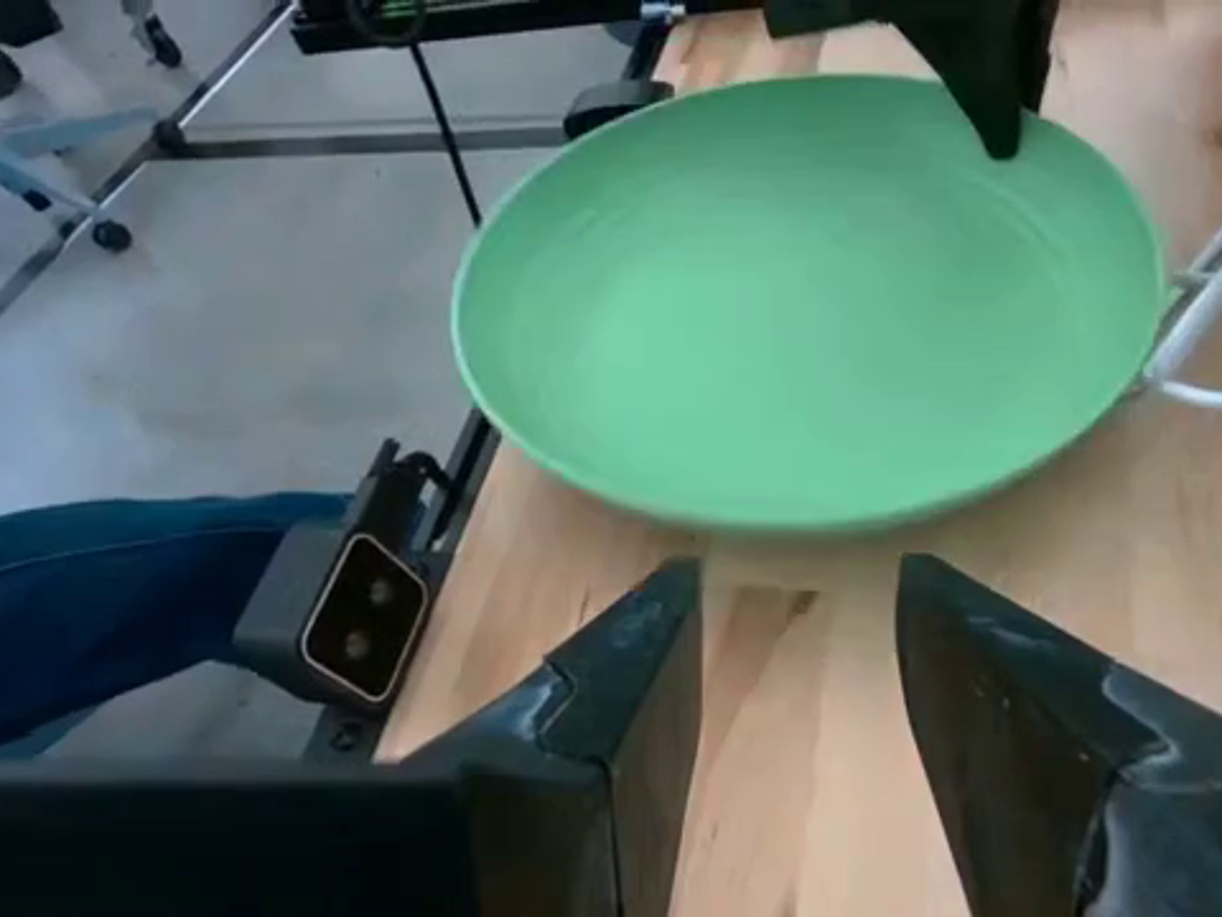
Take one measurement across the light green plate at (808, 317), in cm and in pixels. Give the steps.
Physical span ≈ 23.9 cm
Edges: (456, 303), (1164, 303)
Span in the image = 1164 − 456 = 708 px
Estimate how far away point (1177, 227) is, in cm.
33.8
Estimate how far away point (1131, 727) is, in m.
0.062
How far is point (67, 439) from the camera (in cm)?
145.2
